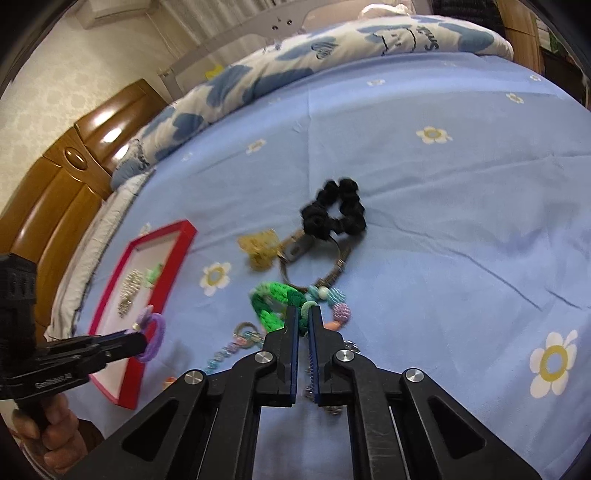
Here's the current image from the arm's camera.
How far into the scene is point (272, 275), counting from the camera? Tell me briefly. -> I'd estimate 21.7 centimetres.
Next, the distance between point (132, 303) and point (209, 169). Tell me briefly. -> Best guess: 32.5 centimetres.
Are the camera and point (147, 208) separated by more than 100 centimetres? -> Nope
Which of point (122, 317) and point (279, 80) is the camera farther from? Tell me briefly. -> Probably point (279, 80).
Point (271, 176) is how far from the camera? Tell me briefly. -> Roughly 32.4 centimetres from the viewpoint.
